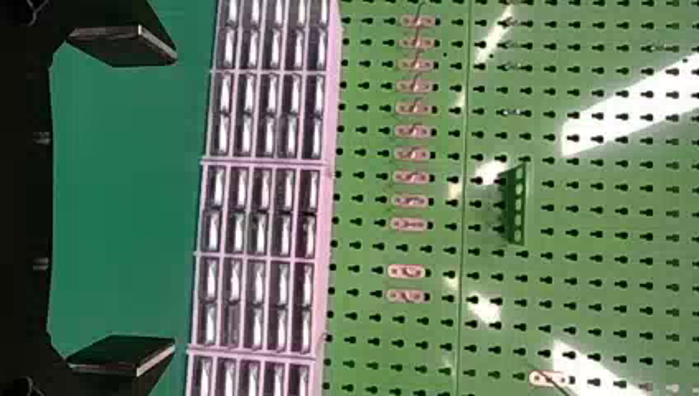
Estimate depth: the spot at pixel column 534, row 84. (Unit: inches) -> 29.8
Estimate the camera's range to the spot at pixel column 315, row 306. (Unit: inches) -> 24.2
distance from camera to the spot at pixel column 612, row 50 (inches)? -> 29.5
In three-dimensional space, how far apart are the spot at pixel column 534, row 84 and the spot at pixel column 213, row 132 (inches)? -> 26.1
Tell me how far into the scene the spot at pixel column 516, row 342 sits, measured from the camera. (Unit: inches) -> 28.3
does the spot at pixel column 213, row 132 sit further than 50 inches away from the lens -> no
How much distance separates the camera from the spot at pixel column 581, row 53 (inches)? -> 29.7
